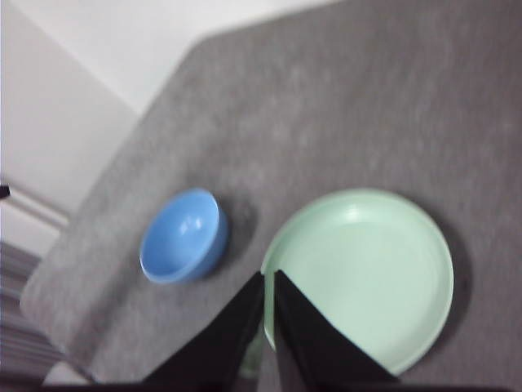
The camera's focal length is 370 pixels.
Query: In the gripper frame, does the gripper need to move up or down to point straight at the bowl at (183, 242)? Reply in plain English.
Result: In the gripper's frame, pointing straight at the bowl at (183, 242) requires the gripper to move down.
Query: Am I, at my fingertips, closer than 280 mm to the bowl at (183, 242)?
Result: No.
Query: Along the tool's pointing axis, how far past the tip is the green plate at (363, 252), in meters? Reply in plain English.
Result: The forward offset of the green plate at (363, 252) from the gripper's fingertips along the gripper's axis is 0.240 m.
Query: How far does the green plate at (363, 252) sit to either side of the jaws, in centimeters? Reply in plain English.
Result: The lateral move that lines the hand up with the green plate at (363, 252) is 10.2 cm to the right.
